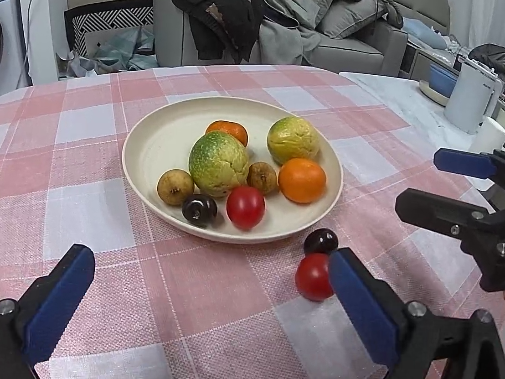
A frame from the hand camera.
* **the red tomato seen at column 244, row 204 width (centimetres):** 2.9
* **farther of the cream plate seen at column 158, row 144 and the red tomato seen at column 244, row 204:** cream plate
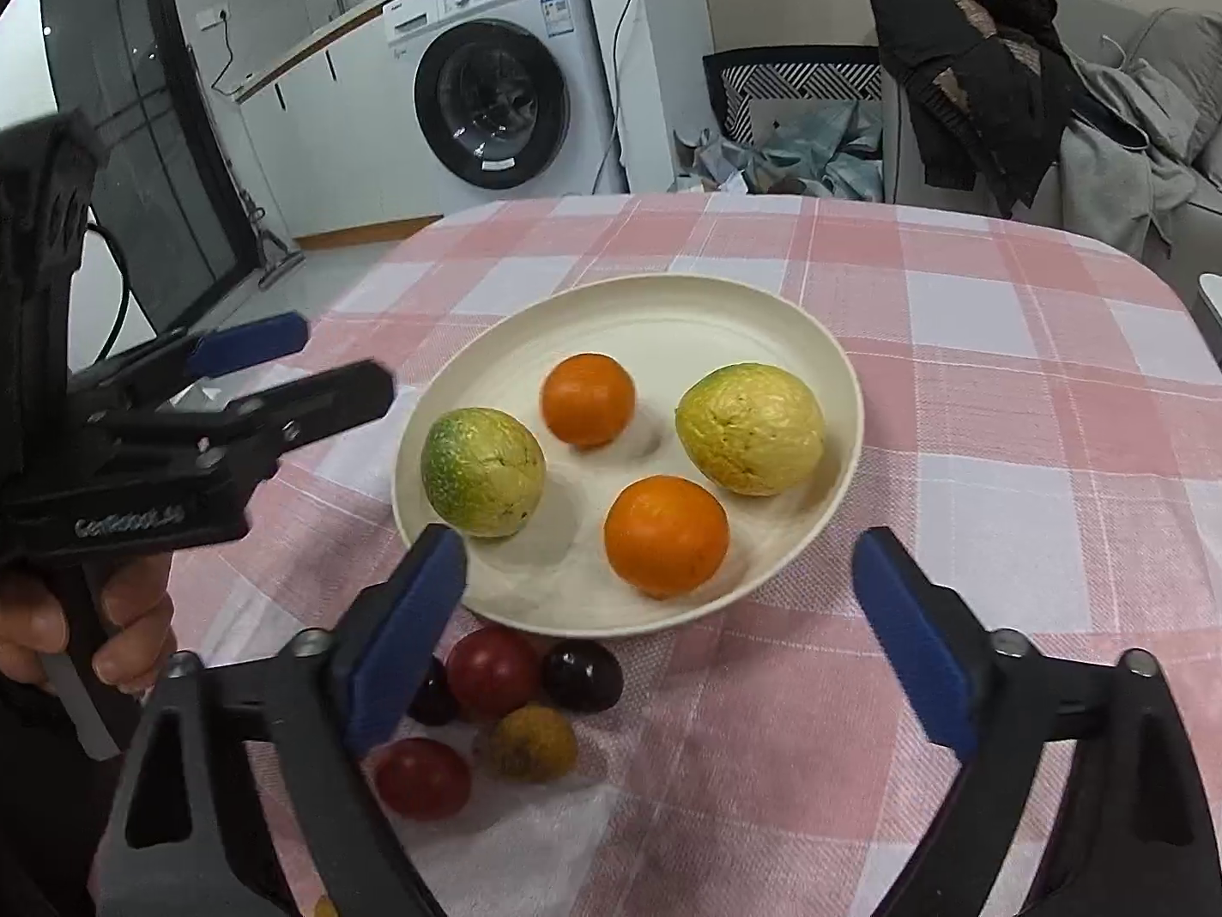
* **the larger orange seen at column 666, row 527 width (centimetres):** 3.9
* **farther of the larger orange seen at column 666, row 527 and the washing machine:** washing machine
